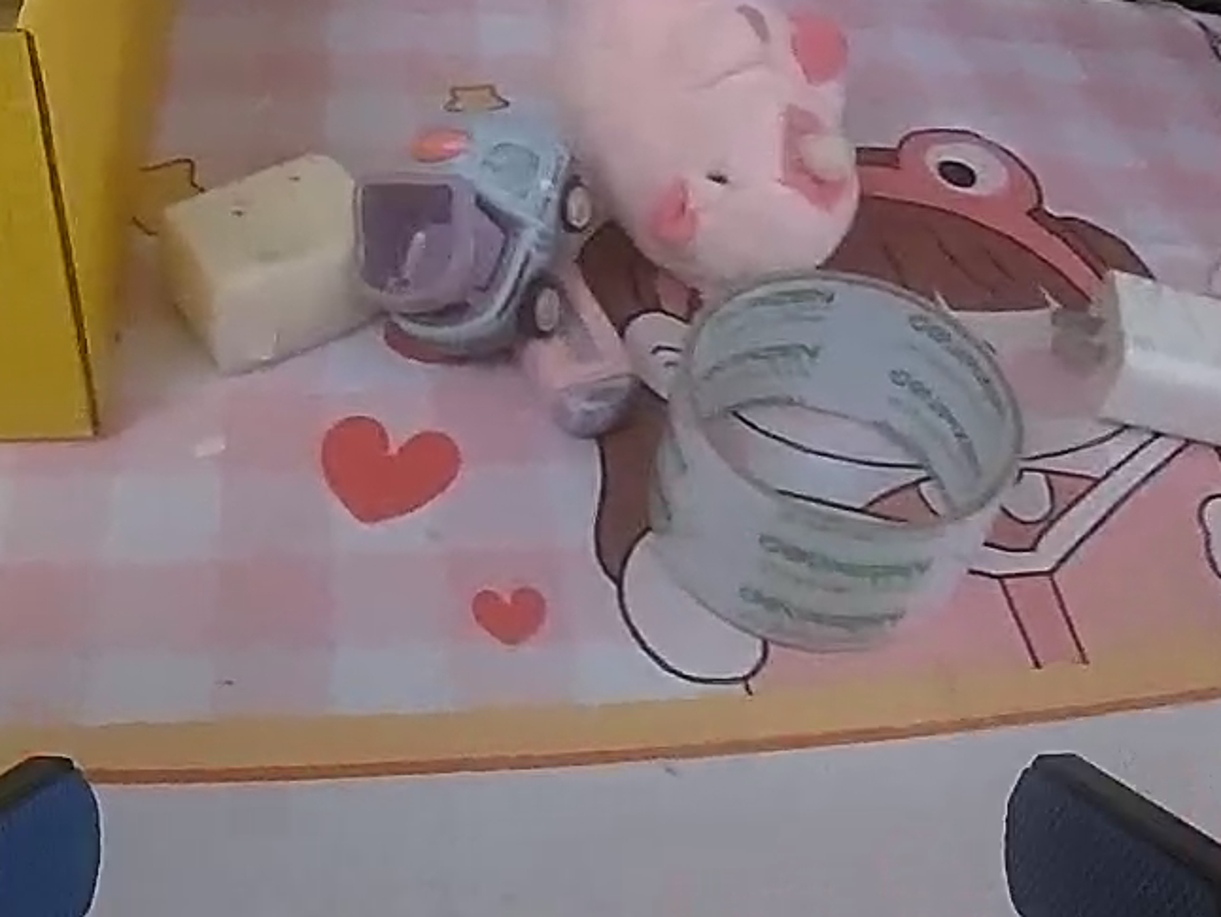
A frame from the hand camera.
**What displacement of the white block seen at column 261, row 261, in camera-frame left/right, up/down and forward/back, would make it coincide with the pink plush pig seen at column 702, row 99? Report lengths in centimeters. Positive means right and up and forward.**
(11.3, 4.5, 1.7)

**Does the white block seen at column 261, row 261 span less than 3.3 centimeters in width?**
No

